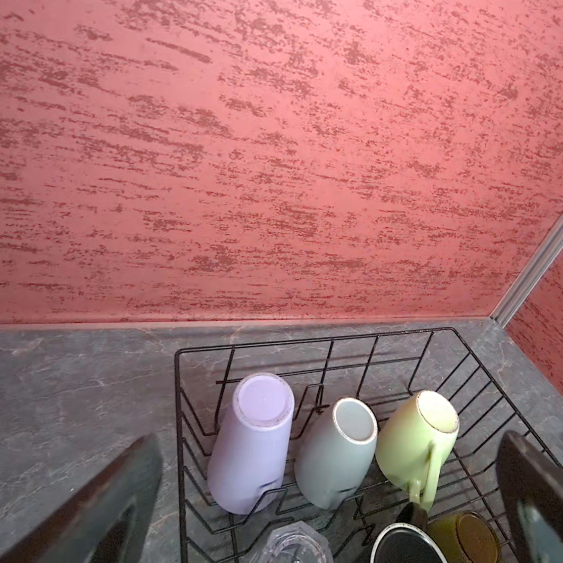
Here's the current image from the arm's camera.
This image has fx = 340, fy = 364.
Prompt: To drag the mug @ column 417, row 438 away from the lilac tumbler, should I pull it leftward in the picture?
Response: no

Prompt: If the arms must not cross, with one working from the image's left and the other from its right, which object goes to the right arm, the mug or the lilac tumbler?
Response: the mug

